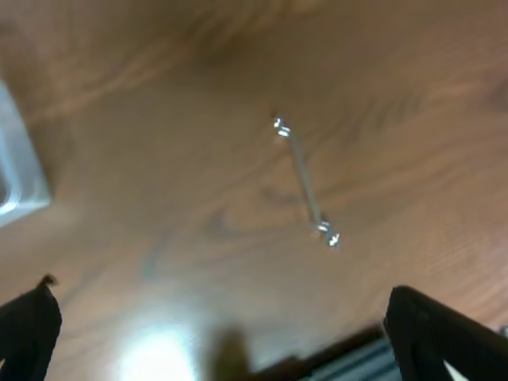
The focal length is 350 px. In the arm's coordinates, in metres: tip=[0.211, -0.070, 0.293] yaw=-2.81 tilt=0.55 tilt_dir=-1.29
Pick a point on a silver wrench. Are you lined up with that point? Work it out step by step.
Silver wrench: at (304, 182)
Spot straight below the gripper: (212, 249)
Error right in the image ≈ 0.109 m
Error up in the image ≈ 0.079 m
Image right, in the arm's axes = (cos(yaw), sin(yaw)) = (cos(-2.81), sin(-2.81)) = (-0.946, -0.326)
Image up, in the arm's axes = (-sin(yaw), cos(yaw)) = (0.326, -0.946)
Move = error right × image right + error up × image up = 0.109 × (-0.946, -0.326) + 0.079 × (0.326, -0.946) = (-0.077, -0.110) m
Goal = tip + move = (0.211, -0.070) + (-0.077, -0.110) = (0.134, -0.180) m
Distance to move = √((-0.077)² + (-0.110)²) = 0.134 m
Lined up (within 0.02 m)? 0.134 ≥ 0.02, so no
